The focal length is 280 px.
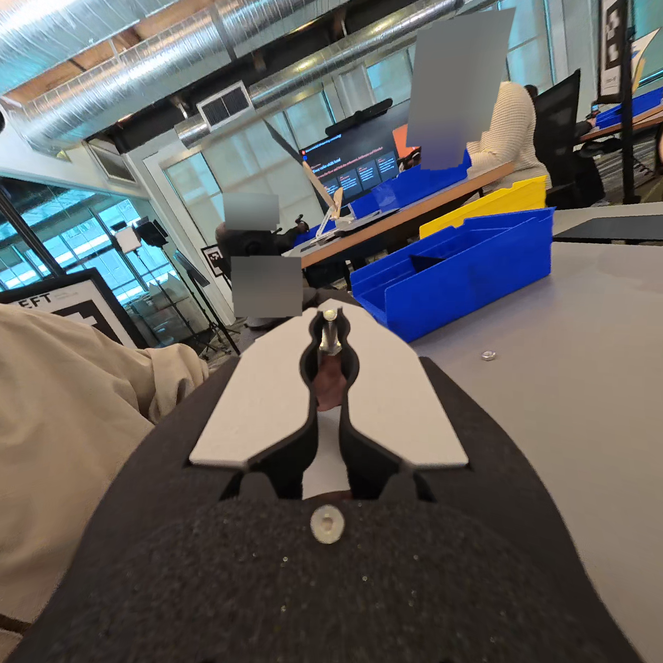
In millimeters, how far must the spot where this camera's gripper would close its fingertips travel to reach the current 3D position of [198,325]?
4859

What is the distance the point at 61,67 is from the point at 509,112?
3983 millimetres

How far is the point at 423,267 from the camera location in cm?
56.6

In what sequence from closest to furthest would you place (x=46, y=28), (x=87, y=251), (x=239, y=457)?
(x=239, y=457) < (x=46, y=28) < (x=87, y=251)

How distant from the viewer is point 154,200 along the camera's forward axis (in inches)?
168.57

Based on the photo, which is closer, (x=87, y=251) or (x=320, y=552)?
(x=320, y=552)

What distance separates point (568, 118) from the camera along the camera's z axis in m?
1.20

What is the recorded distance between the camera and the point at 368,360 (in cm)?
9.3

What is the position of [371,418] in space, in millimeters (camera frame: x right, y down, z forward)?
(11, 23, 73)

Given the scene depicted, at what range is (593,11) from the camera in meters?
4.12

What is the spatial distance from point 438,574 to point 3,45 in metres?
3.54

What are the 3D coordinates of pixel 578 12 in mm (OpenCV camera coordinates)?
(3710, -4782, 4171)

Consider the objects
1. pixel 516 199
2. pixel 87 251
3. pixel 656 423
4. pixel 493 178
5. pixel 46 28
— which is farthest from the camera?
pixel 87 251

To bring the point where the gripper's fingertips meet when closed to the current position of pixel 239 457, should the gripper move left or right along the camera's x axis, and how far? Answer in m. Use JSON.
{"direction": "left", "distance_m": 0.020}

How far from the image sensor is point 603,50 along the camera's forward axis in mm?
889

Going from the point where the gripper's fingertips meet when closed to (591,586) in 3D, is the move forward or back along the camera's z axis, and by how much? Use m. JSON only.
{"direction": "back", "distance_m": 0.098}

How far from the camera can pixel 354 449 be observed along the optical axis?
7.1 cm

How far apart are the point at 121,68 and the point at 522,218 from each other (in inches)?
148.64

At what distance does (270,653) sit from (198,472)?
34mm

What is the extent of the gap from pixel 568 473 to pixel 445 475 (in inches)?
8.15

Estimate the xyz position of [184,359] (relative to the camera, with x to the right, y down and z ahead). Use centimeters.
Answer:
(-23.8, 4.5, 45.2)

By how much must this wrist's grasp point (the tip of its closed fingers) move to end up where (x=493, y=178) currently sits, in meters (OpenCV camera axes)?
(0.475, -0.439, 0.668)

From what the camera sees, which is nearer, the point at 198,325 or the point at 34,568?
the point at 34,568

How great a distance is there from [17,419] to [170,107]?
5.01 meters

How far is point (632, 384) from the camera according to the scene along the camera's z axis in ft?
0.77

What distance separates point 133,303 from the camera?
165.20 inches

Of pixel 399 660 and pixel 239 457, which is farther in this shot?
pixel 239 457
